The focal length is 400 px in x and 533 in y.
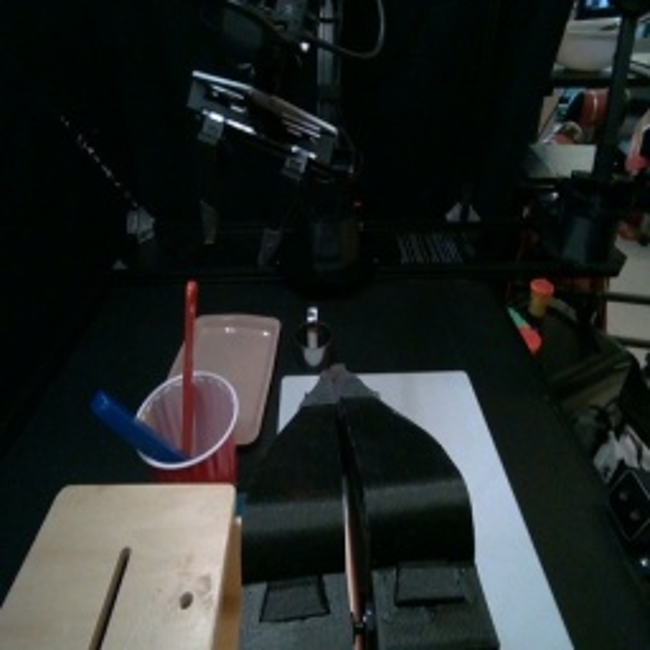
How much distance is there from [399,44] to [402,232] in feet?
0.844

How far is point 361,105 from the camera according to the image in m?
0.739

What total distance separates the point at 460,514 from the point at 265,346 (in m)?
0.532

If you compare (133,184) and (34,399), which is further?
(133,184)

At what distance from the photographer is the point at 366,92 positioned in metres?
0.731

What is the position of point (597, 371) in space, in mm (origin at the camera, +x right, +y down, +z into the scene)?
(525, 60, 758)

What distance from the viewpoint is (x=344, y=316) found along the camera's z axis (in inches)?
25.22

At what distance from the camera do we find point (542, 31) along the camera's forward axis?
646mm

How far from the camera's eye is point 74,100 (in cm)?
63.6

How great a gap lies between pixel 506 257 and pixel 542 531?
452mm

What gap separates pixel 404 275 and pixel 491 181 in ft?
0.765

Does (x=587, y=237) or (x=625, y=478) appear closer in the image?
(x=625, y=478)

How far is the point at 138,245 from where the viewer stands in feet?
2.552

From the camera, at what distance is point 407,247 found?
0.771 metres

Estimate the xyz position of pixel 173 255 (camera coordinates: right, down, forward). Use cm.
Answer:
(-28.8, -10.7, 75.6)

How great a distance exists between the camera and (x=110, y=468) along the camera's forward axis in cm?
45.1

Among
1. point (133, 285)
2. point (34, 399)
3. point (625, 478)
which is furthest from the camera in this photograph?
point (133, 285)

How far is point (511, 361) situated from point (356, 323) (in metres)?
0.231

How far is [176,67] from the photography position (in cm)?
72.8

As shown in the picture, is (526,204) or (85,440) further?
(526,204)

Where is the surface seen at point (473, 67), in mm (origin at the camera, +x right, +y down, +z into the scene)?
(268, -357, 713)

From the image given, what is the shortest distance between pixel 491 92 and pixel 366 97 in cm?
22.7

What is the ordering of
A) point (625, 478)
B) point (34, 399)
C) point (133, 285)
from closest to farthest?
point (625, 478)
point (34, 399)
point (133, 285)
